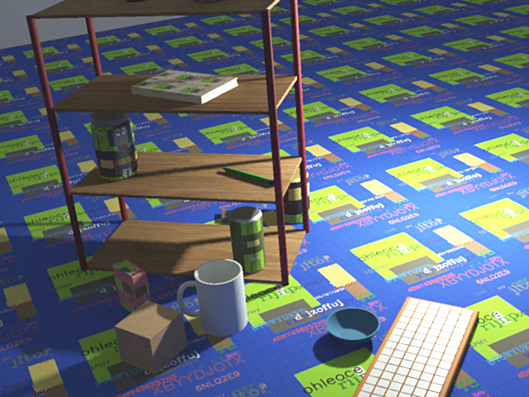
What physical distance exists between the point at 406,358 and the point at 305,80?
62.24 inches

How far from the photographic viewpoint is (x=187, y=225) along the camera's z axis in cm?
168.1

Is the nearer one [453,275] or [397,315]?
[397,315]

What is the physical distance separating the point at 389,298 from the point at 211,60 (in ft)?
5.89

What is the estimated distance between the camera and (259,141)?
212.4 centimetres

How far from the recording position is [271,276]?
1459 mm

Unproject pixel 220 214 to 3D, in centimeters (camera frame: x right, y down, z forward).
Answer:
(-10.4, 3.8, 173.0)

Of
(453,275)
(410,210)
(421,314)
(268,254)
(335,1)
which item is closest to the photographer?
(421,314)

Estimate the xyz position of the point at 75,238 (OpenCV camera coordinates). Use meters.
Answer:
(-0.388, 0.082, 1.510)

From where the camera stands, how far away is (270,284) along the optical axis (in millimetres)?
1446

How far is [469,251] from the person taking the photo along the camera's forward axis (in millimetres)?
1500

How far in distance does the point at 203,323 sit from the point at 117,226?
19.37 inches

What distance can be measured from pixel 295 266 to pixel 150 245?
1.102 feet

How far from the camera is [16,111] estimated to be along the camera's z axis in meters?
2.55

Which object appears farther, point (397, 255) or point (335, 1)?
point (335, 1)

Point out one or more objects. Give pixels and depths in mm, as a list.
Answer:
- mug (218,298): 1270 mm
- book (184,86): 1406 mm

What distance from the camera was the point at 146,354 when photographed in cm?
121.5

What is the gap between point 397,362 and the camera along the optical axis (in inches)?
46.46
